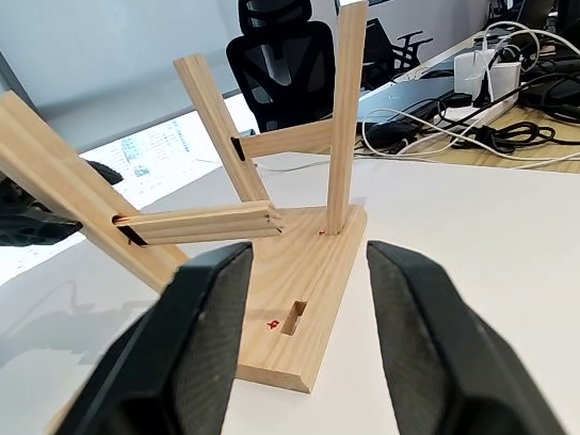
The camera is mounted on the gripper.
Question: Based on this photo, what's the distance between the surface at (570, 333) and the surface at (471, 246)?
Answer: About 11.5 cm

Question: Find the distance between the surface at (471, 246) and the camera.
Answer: About 31.8 cm

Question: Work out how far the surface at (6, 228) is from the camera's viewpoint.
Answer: About 21.5 cm

